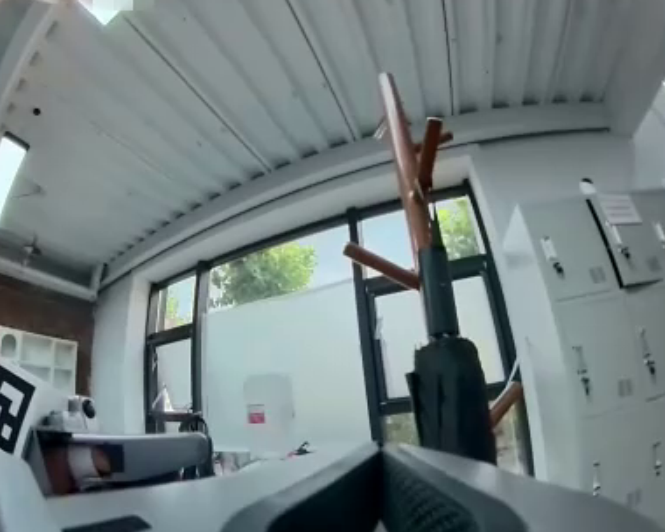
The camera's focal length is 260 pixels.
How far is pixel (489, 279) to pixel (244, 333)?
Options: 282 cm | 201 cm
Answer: 201 cm
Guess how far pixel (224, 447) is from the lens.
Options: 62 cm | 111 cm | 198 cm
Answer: 198 cm
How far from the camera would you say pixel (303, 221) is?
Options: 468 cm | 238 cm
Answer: 238 cm
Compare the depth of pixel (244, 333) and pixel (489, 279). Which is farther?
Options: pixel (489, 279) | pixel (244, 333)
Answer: pixel (244, 333)
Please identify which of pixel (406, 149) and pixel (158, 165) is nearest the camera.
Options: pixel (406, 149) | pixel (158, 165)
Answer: pixel (406, 149)
